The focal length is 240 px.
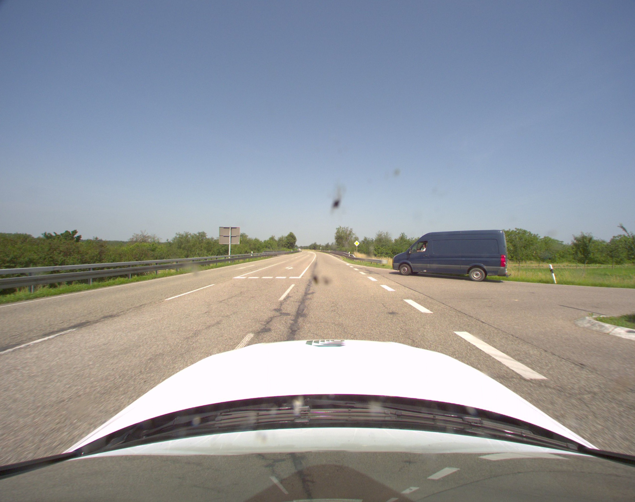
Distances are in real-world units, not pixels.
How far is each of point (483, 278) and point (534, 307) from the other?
7016mm

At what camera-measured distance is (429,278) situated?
1077 cm

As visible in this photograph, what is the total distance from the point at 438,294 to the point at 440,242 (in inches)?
256

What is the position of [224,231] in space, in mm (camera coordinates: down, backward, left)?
(-2154, -28244, 11598)

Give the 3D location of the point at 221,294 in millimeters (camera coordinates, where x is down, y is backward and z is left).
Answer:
(1435, -7712, 3275)

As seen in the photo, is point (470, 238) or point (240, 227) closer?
point (470, 238)

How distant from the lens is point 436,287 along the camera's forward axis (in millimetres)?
9125

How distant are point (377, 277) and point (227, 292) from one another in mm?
7226

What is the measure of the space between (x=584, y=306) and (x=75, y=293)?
49.7 ft

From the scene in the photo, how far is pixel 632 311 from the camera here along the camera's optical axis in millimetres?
5065

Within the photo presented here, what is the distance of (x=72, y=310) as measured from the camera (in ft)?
18.7

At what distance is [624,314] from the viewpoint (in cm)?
497

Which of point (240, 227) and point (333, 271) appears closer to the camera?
point (333, 271)

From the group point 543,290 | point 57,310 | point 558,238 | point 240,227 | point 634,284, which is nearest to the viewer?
point 57,310

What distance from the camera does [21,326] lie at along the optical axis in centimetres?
457

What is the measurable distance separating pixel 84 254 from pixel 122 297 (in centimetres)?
3066

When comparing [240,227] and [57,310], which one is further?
[240,227]

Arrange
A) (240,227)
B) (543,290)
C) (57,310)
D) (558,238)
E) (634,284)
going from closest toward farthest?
(57,310) → (543,290) → (634,284) → (240,227) → (558,238)

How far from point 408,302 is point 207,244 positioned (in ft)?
265

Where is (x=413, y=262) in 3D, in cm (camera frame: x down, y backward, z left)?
(77, -1393, -539)

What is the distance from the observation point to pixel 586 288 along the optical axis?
9496 millimetres

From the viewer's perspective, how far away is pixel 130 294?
769 cm

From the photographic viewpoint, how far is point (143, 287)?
907cm
